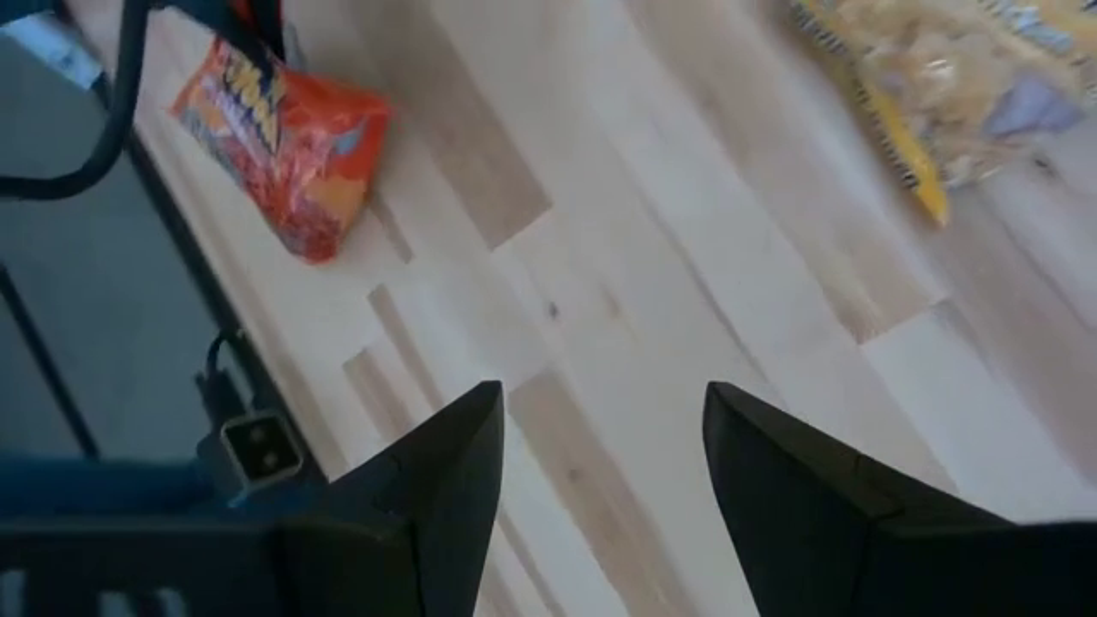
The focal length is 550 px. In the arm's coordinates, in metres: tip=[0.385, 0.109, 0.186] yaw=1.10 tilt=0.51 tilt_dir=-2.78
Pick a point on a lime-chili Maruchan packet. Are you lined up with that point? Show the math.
Lime-chili Maruchan packet: at (287, 125)
Going straight down, the gripper lands at: (718, 339)
Offset right in the image ≈ -0.221 m
Offset up in the image ≈ 0.116 m
Image right, in the arm's axes = (cos(yaw), sin(yaw)) = (cos(1.10), sin(1.10)) = (0.454, 0.891)
Image up, in the arm's axes = (-sin(yaw), cos(yaw)) = (-0.891, 0.454)
Move = offset right × image right + offset up × image up = -0.221 × (0.454, 0.891) + 0.116 × (-0.891, 0.454) = (-0.204, -0.144) m
New position = tip + move = (0.385, 0.109) + (-0.204, -0.144) = (0.181, -0.035) m
Distance to move = √((-0.204)² + (-0.144)²) = 0.250 m
Lined up (within 0.02 m)? 0.250 ≥ 0.02, so no
